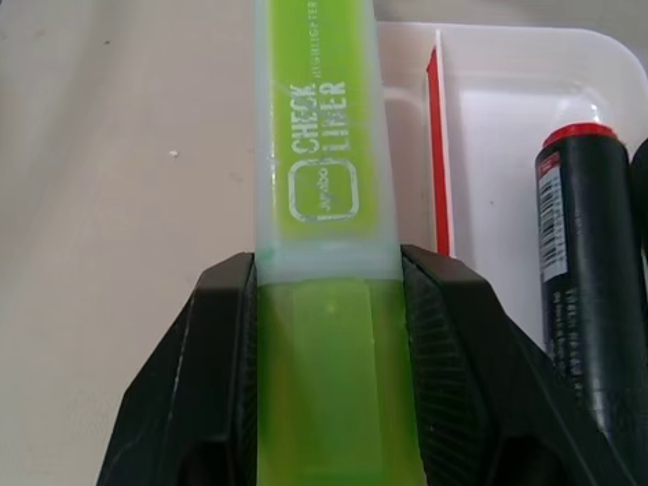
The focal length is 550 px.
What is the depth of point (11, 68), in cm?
17.7
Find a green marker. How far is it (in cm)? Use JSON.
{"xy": [336, 406], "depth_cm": 8.1}
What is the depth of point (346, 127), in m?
0.097
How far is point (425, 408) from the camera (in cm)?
7.7
